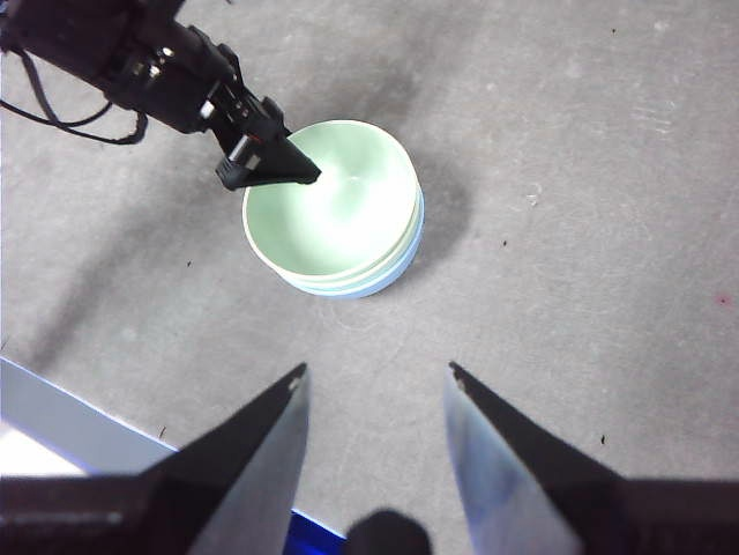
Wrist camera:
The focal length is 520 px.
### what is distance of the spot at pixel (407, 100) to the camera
519 mm

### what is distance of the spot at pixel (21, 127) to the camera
663 mm

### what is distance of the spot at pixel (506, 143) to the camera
467 mm

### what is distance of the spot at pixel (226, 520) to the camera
75 mm

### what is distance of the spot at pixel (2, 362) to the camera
520 mm

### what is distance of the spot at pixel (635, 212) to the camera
411 mm

